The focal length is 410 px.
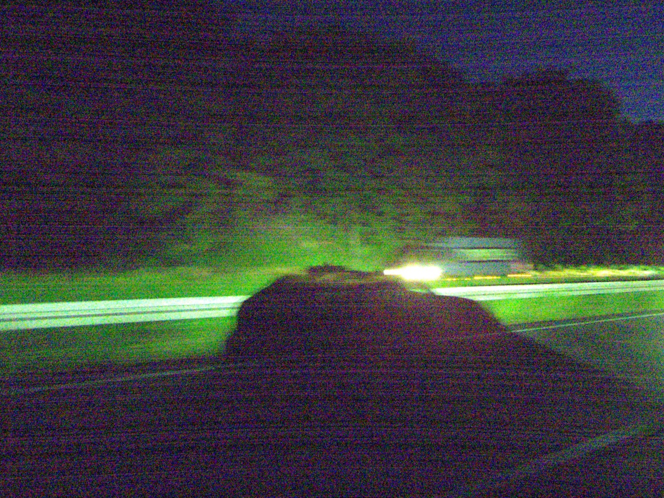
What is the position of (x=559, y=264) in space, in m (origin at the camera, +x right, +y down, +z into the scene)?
(22.13, 1.41, 38.54)

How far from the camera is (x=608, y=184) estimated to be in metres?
35.6

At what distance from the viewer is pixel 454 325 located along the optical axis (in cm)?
792

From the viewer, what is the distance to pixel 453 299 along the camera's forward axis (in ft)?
27.5

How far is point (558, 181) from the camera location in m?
35.0

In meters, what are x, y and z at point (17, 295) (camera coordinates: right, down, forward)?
(-3.87, 0.56, 5.27)

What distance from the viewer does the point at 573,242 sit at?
4194cm

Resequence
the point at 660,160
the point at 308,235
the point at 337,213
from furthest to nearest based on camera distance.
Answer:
the point at 660,160 → the point at 308,235 → the point at 337,213

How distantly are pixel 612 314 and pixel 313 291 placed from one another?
7921mm

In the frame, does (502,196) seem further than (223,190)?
Yes

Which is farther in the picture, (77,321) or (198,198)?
(198,198)

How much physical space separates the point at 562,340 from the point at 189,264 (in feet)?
72.0

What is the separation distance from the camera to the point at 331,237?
29522 millimetres

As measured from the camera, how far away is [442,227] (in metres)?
30.9

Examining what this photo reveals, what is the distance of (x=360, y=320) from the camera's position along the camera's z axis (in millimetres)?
7643

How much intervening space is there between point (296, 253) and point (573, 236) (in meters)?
33.5

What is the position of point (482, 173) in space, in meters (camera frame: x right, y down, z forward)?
(10.48, -5.02, 27.83)

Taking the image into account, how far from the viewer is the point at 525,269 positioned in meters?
21.6

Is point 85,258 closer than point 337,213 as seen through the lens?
Yes

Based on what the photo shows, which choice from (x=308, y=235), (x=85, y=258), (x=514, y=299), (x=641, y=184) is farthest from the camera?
(x=641, y=184)

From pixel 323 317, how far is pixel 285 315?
89 cm

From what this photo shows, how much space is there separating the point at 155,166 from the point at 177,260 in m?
5.37

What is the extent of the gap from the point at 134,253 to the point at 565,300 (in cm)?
2303
